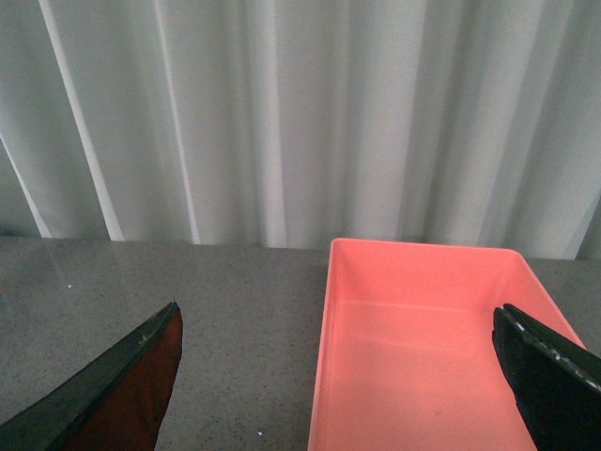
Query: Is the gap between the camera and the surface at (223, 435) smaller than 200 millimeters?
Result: No
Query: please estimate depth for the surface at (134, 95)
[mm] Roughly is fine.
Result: 607 millimeters or so.
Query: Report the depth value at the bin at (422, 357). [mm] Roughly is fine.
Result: Roughly 457 millimeters.
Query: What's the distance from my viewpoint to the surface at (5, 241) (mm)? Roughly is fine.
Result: Maybe 711 millimeters.
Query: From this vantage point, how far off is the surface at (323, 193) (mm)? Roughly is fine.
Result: That's 660 millimeters.
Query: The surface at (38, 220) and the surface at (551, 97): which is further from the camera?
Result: The surface at (38, 220) is deeper.
